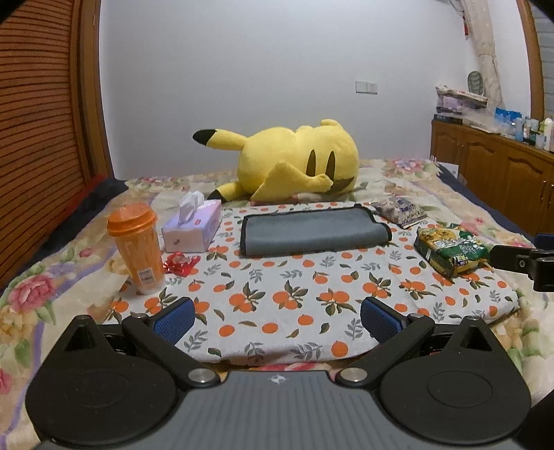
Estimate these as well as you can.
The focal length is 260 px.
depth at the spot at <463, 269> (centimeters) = 37.6
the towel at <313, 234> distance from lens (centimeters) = 51.0
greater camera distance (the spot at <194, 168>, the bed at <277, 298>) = spot at <194, 168>
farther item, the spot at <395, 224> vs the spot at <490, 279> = spot at <395, 224>
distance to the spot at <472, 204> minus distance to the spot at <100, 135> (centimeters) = -73.7
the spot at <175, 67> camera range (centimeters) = 139.0
